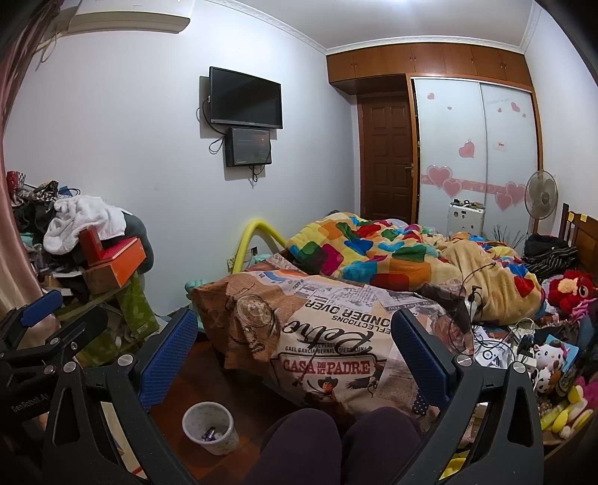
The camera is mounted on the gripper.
Q: How far does the camera sit from the point at 288,68, in centimetres? Number only.
A: 177.3
Q: How far does the camera sit from the point at 324,206, in centimetres? Number only.
A: 266.7
Q: How far does the camera sit from the point at 442,363, in centimetres? Number only.
A: 7.4
Q: How far does the camera sit from the point at 399,288, in centimetres? Number only.
A: 85.1
